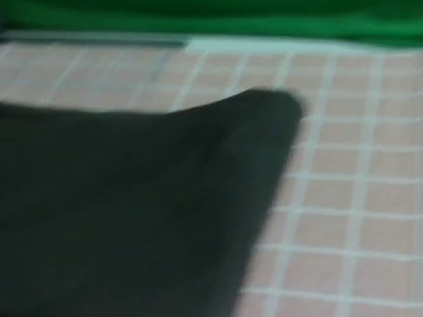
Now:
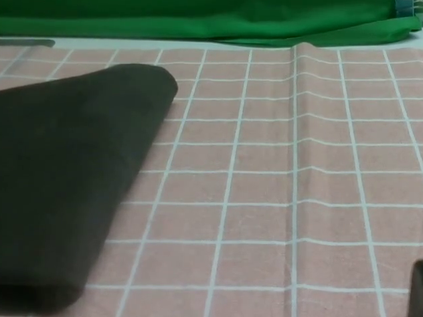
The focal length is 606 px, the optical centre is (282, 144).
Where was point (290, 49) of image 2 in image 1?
[421, 54]
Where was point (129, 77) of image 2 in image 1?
[259, 100]
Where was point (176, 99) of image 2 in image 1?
[303, 120]
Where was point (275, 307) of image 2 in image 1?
out of view
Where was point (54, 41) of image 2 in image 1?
[188, 42]
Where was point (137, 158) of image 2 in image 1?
[268, 194]
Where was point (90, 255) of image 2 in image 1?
[229, 307]
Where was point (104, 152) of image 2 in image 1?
[239, 194]
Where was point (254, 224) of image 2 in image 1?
[379, 280]
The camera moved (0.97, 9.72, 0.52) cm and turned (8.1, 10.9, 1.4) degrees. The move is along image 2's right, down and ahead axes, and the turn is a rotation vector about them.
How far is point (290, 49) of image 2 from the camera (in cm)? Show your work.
In image 1: (421, 54)
Lens distortion: small
With the camera's turn undone = (421, 54) rotated by (-8.1, -10.9, -1.4) degrees = (301, 140)
Shift in y = 140 − 49 = 91 px
Pixels from centre = 140 − 144 = -4 px
Depth = (focal length × move down − pixels from centre × move ahead) / shift = (606 × 9.72 − (-4) × 0.52) / 91 = (5890.32 − (-2.08)) / 91 = 5892.4 / 91 = 64.8 cm
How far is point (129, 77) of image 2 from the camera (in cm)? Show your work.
In image 1: (259, 100)
Lens distortion: small
With the camera's turn undone = (259, 100) rotated by (-8.1, -10.9, -1.4) degrees = (141, 188)
Shift in y = 188 − 77 = 111 px
Pixels from centre = 188 − 144 = 44 px
Depth = (focal length × move down − pixels from centre × move ahead) / shift = (606 × 9.72 − 44 × 0.52) / 111 = (5890.32 − 22.88) / 111 = 5867.44 / 111 = 52.9 cm
